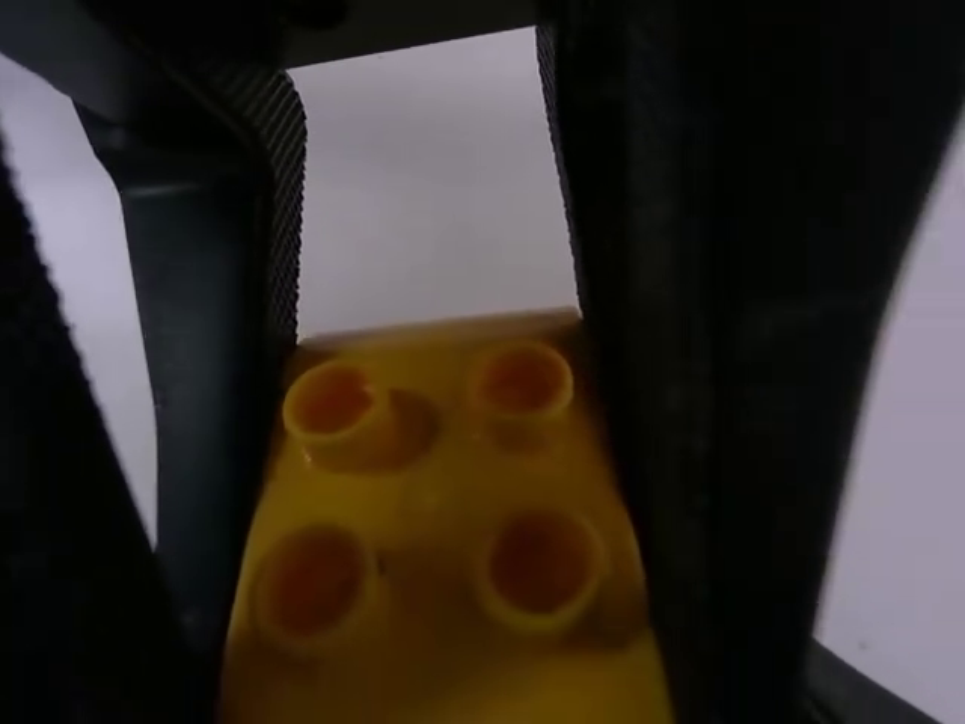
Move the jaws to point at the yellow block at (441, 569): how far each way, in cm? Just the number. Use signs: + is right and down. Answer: -0.5, -3.3
